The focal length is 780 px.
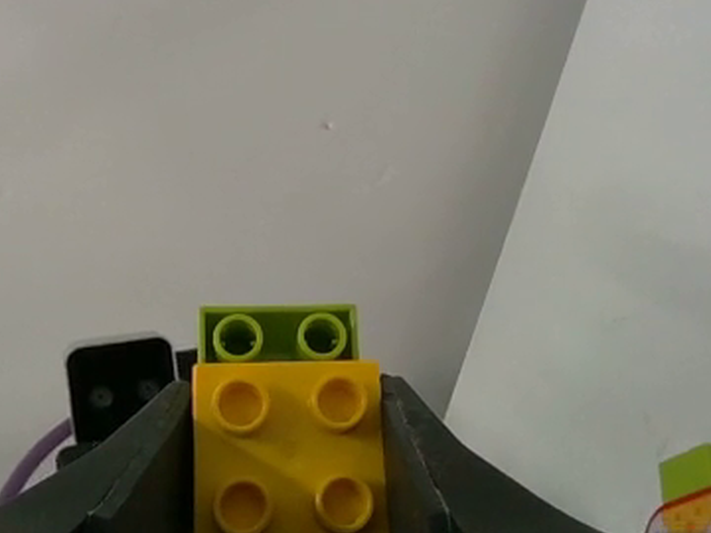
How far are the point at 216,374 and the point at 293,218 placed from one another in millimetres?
571

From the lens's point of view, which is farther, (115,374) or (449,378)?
(449,378)

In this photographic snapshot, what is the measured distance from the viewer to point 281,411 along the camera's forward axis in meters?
0.128

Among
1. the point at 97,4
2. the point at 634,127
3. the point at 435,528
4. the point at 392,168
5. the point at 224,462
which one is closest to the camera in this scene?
the point at 435,528

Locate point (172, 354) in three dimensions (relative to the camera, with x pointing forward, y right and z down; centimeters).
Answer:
(31.4, -7.5, 3.6)

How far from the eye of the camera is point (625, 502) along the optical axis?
423 mm

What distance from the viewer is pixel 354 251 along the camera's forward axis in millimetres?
713

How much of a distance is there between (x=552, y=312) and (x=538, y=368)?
0.040 meters

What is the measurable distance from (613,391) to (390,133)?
1.079 feet

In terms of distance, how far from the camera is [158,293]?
0.682 meters

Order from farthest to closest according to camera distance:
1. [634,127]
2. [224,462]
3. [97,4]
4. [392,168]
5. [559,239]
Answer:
[392,168] > [97,4] > [559,239] > [634,127] > [224,462]

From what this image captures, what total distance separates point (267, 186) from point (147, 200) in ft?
0.343

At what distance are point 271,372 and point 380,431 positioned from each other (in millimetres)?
21

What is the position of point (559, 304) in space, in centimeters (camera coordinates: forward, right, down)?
(55.1, 14.2, 2.7)

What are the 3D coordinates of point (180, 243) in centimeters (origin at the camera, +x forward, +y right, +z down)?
(67.8, -15.3, -2.0)

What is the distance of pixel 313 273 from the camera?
2.326 feet

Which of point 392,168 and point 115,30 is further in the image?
point 392,168

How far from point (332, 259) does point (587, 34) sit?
0.924 feet

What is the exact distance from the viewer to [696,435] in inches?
15.13

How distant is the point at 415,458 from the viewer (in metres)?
0.100

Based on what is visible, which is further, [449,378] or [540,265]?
[449,378]

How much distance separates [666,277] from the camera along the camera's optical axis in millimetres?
444

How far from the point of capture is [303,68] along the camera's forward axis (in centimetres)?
67.4
